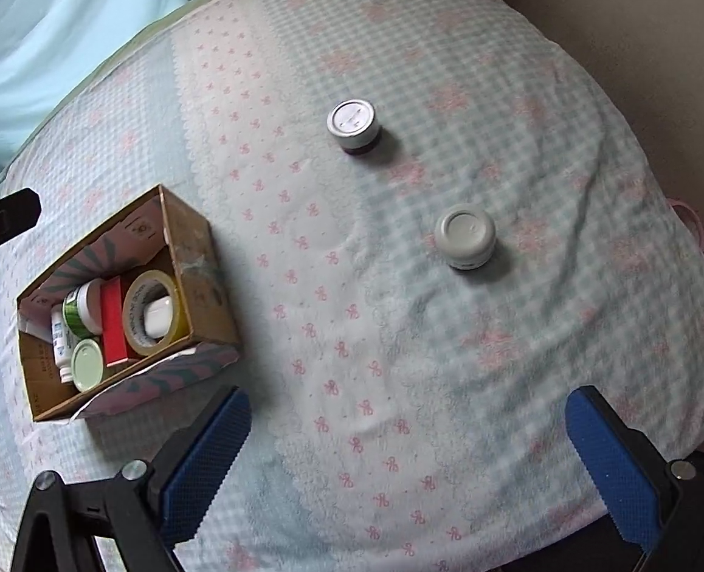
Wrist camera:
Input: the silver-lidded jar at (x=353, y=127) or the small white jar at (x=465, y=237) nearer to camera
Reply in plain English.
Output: It looks like the small white jar is nearer.
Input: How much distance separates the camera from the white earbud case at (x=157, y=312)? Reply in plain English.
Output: The white earbud case at (x=157, y=312) sits about 39.4 centimeters away.
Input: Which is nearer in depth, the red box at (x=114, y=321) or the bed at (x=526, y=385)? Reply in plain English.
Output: The bed is closer.
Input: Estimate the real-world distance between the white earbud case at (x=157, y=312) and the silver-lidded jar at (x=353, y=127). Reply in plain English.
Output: 30.3 centimeters
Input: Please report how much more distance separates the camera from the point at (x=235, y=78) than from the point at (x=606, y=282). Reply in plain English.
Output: Around 16.2 centimeters deeper.
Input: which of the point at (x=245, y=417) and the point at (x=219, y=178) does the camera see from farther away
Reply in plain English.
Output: That would be the point at (x=219, y=178).
